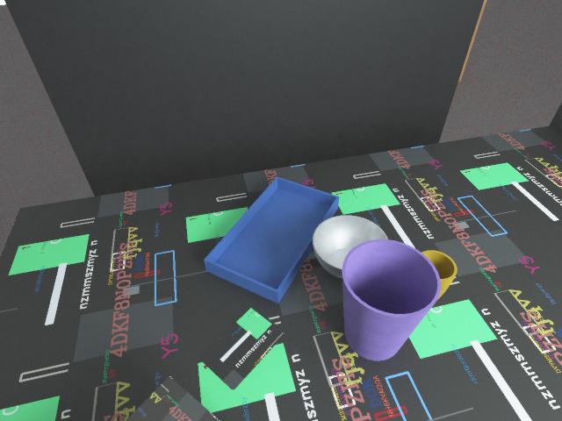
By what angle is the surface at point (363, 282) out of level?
~83°.
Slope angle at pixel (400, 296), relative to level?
~83°.
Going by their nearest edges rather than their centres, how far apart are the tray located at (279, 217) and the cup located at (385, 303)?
~80 mm.
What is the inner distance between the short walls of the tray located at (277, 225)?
~192 mm.
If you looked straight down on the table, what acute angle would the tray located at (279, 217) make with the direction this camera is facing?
~29°.
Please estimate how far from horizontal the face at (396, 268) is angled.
~83°.
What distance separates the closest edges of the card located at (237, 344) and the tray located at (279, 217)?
~19 mm.
